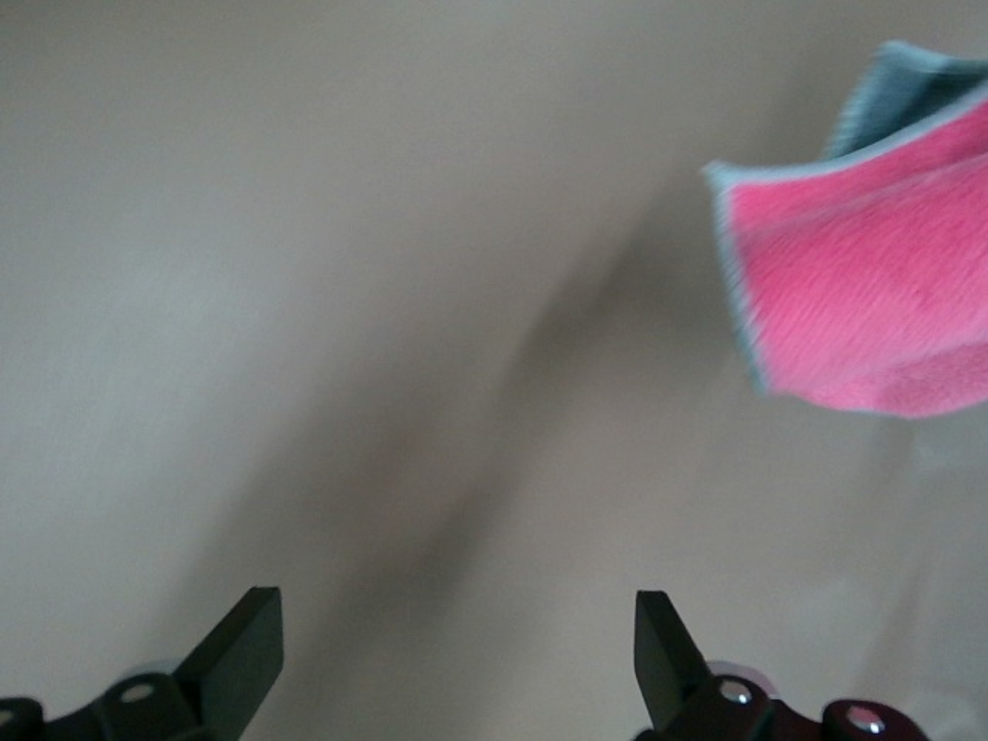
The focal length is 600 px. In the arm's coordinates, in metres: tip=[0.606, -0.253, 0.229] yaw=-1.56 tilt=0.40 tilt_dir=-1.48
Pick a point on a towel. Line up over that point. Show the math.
Towel: pixel (856, 250)
Going straight down, the gripper lands at: (341, 460)
Offset right in the image: about 0.129 m
Offset up in the image: about 0.099 m
Image right, in the arm's axes = (cos(yaw), sin(yaw)) = (cos(-1.56), sin(-1.56)) = (0.011, -1.000)
Image up, in the arm's axes = (-sin(yaw), cos(yaw)) = (1.000, 0.011)
Move = offset right * image right + offset up * image up = 0.129 * (0.011, -1.000) + 0.099 * (1.000, 0.011) = (0.100, -0.128) m
Goal = tip + move = (0.606, -0.253) + (0.100, -0.128) = (0.706, -0.381) m
Length of the move = sqrt(0.100^2 + (-0.128)^2) = 0.162 m
Lined up before the move (within 0.02 m)? 0.162 >= 0.02, so no
